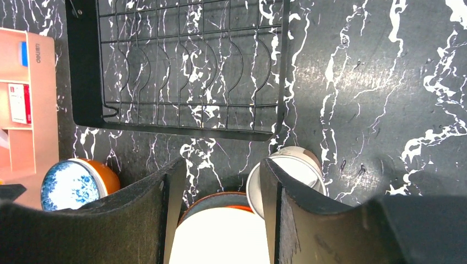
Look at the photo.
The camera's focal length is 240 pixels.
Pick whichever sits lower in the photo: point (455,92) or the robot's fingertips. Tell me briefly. The robot's fingertips are lower in the photo.
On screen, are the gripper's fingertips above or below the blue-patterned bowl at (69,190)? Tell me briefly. The gripper's fingertips appear above the blue-patterned bowl at (69,190) in the picture.
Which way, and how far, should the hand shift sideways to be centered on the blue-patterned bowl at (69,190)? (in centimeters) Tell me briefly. Close to 27.2 cm left.
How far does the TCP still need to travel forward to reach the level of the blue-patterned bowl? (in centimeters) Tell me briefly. About 10.8 cm along the axis.
